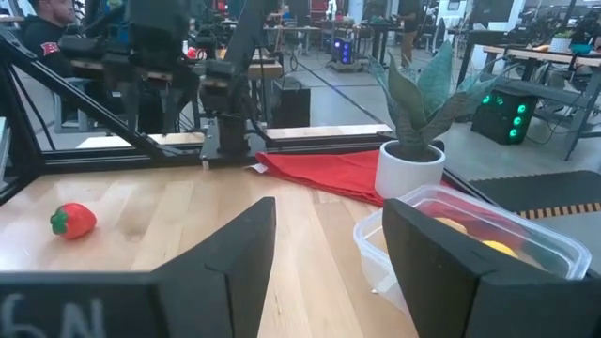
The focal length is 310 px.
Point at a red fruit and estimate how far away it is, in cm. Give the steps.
Pixel: (73, 219)
Endpoints: (64, 205), (80, 236)
Span in pixels = sqrt((80 - 64)^2 + (236 - 205)^2) = 35 px
Real span ≈ 4.4 cm
Depth = focal length * real span / span in pixels = 310 * 4.4 / 35 = 39.0 cm
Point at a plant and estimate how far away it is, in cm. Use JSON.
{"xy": [424, 109], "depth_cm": 42.1}
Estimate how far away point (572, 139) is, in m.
2.59
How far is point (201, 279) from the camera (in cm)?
5.5
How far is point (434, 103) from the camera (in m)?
0.44
